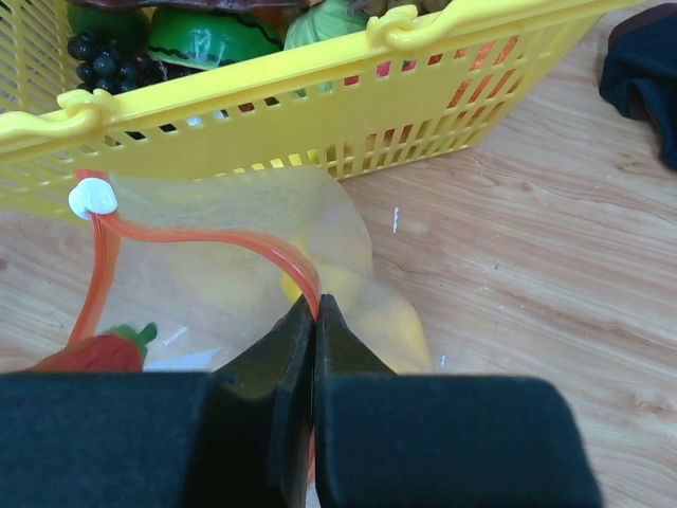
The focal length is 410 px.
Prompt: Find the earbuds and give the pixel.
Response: not visible

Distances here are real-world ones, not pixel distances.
Prompt: What is the direct line distance between the point at (641,77) and the point at (613,211)?
Response: about 5 in

Prompt: Which sits in front relative to the camera, the point at (544,130) or the yellow basket at (264,74)?
Response: the yellow basket at (264,74)

Prompt: Determine whether the point at (495,298) is positioned farther from the camera than the point at (59,169).
Response: yes

